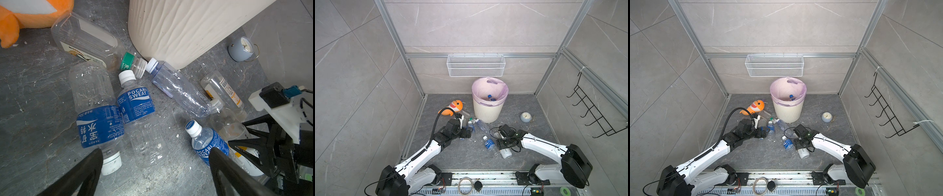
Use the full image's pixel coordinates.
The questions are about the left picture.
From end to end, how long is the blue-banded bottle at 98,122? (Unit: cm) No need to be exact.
At full length, the blue-banded bottle at 98,122 measures close to 16 cm.
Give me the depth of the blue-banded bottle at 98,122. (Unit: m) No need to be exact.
In this image, the depth of the blue-banded bottle at 98,122 is roughly 0.15 m.
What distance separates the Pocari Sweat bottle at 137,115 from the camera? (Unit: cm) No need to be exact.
The z-distance from the camera to the Pocari Sweat bottle at 137,115 is 18 cm.
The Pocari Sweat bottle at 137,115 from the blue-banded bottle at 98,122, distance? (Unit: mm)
The direct distance between the Pocari Sweat bottle at 137,115 and the blue-banded bottle at 98,122 works out to 56 mm.
